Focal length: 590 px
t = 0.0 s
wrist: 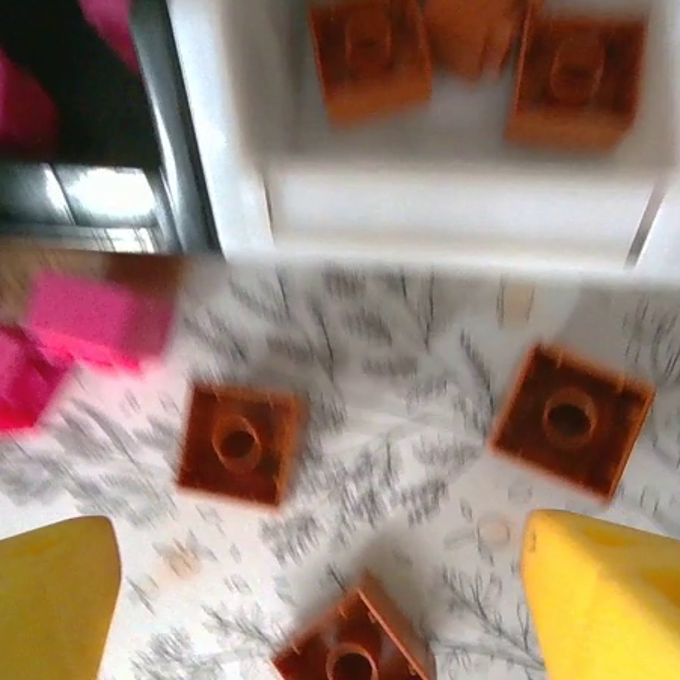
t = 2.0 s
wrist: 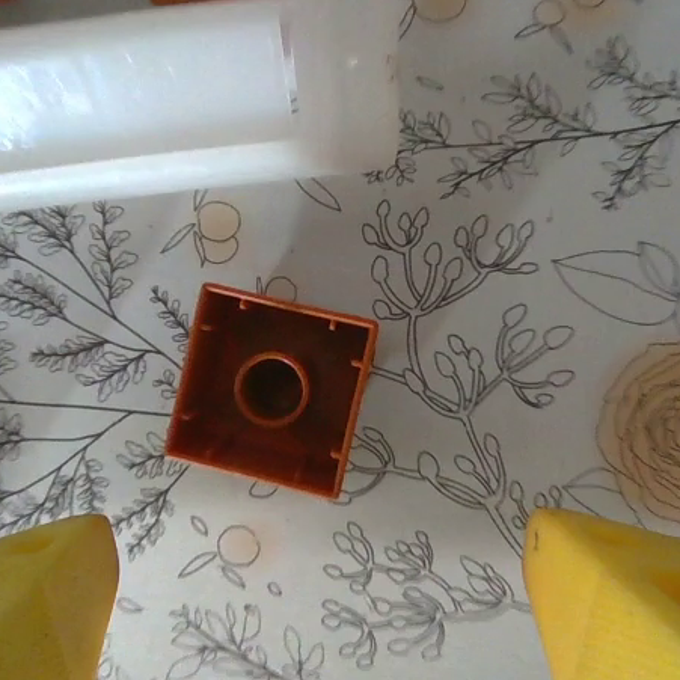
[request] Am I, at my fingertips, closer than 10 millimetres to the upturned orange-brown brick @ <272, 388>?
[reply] no
